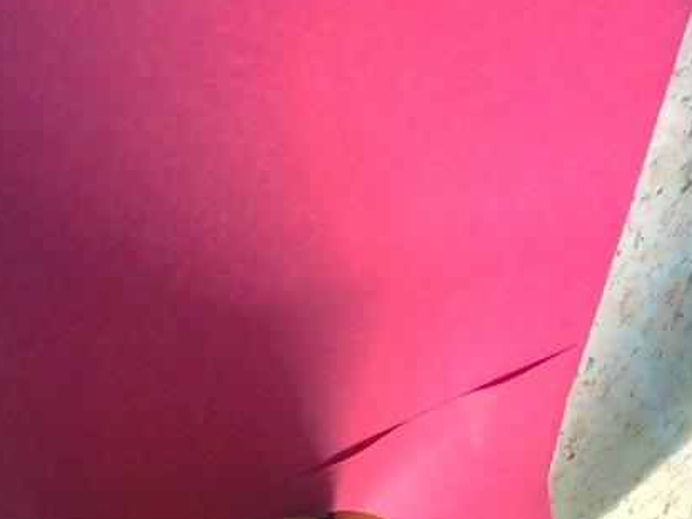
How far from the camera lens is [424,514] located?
105mm

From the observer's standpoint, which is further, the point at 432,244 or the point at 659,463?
the point at 659,463

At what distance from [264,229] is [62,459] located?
0.03 metres

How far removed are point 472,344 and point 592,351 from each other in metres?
0.04

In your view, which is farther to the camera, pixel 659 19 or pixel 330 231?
pixel 659 19

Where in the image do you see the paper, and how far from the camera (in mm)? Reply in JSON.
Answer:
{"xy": [244, 187], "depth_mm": 59}

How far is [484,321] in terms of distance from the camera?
9.3cm

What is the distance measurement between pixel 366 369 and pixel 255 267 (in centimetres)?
2.4

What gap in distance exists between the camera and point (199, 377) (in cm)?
6.4

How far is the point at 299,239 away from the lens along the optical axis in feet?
0.22

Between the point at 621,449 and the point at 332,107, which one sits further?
the point at 621,449

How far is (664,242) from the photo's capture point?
124 mm

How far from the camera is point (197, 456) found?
6.8cm

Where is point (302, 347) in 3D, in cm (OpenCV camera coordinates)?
(-0.5, 1.0, 7.2)

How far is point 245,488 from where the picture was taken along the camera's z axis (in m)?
0.07

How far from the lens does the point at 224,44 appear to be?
53 millimetres

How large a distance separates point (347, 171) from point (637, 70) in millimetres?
51

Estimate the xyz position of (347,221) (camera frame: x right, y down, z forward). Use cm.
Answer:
(0.0, -0.4, 6.9)
